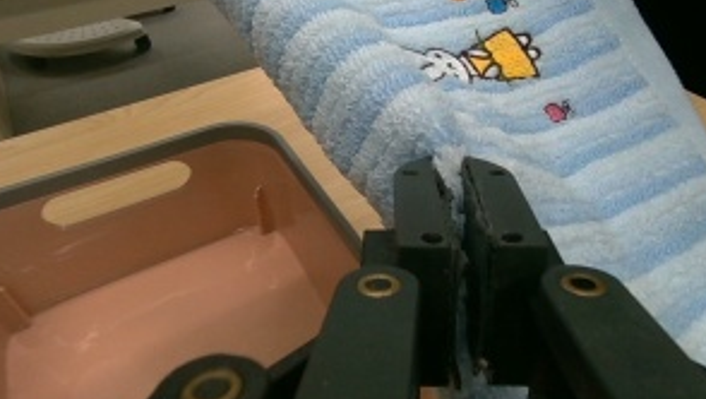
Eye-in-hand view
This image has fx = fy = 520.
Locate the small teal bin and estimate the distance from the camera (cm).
Can't see any small teal bin

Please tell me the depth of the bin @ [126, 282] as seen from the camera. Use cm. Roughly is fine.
35 cm

